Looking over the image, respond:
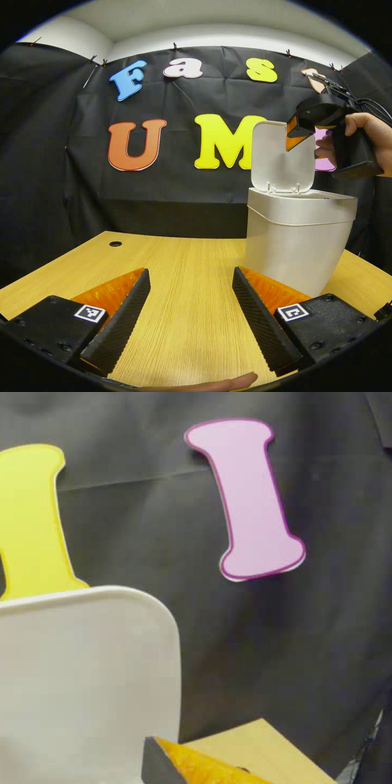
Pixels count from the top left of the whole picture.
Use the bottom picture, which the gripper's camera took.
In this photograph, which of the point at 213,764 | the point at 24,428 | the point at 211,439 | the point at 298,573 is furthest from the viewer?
the point at 298,573

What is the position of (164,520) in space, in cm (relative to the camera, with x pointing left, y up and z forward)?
(4.6, 11.7, 52.1)

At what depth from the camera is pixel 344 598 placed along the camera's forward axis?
2.230ft

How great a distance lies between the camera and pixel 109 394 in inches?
18.58

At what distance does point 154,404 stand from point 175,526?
0.240 meters

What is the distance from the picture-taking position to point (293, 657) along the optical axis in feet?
2.171

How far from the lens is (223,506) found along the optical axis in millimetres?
546

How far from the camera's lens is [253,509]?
0.557 meters

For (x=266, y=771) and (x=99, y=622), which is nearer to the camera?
(x=99, y=622)

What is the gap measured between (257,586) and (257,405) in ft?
1.205

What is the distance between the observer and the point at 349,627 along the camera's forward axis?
2.304ft

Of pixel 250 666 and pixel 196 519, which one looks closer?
pixel 196 519

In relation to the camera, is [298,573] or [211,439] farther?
[298,573]

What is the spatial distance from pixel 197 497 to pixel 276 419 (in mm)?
248

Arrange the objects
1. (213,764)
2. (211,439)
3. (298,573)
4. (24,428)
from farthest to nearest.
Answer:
(298,573)
(211,439)
(24,428)
(213,764)

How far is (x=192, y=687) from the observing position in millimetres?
593

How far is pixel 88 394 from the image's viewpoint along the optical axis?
1.507 feet

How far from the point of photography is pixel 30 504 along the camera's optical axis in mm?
444

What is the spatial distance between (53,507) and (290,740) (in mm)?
755

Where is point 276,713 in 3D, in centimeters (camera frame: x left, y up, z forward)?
(-19.6, -29.6, 68.9)

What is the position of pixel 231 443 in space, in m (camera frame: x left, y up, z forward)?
(-0.079, 0.267, 0.531)

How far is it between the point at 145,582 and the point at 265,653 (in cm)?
28.1

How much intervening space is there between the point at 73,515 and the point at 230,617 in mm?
317
